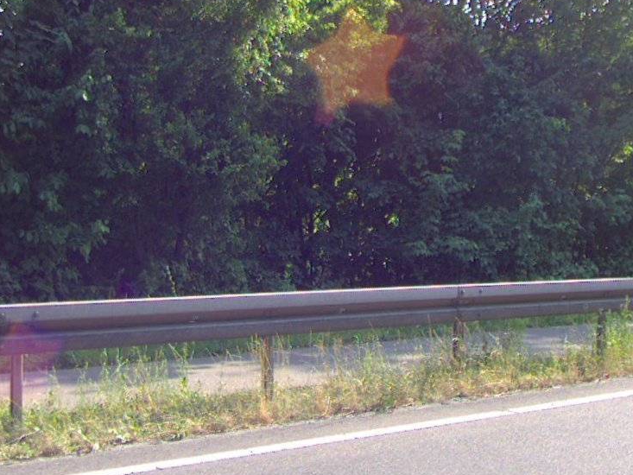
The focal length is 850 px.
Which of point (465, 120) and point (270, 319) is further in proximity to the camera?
point (465, 120)

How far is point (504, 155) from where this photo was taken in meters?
14.1

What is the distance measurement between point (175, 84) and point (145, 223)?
170 cm

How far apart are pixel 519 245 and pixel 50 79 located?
7699 mm

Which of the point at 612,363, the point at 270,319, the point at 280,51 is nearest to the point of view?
the point at 270,319

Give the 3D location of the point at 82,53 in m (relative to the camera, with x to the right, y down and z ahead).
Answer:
(-2.65, -2.00, 9.30)

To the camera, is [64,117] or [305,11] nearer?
[64,117]

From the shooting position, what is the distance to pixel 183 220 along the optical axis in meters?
10.2

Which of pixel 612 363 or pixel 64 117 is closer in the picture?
pixel 612 363

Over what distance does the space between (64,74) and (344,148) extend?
6.38 m

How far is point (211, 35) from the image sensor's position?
9571 mm

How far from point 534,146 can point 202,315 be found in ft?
29.0

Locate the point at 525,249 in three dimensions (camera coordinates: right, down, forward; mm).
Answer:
(3227, 163, 13770)

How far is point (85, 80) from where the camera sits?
9143 mm

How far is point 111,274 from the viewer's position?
10308 millimetres

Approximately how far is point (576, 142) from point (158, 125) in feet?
24.0

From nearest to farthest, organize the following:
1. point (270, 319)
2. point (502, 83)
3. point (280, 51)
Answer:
point (270, 319)
point (280, 51)
point (502, 83)

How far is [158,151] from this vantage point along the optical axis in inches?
394

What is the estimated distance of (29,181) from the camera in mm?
8419

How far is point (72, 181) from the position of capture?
9.00m

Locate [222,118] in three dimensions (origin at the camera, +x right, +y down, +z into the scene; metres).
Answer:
(-1.14, -1.38, 10.12)

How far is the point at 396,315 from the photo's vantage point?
716 centimetres

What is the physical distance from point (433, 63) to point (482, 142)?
143 cm
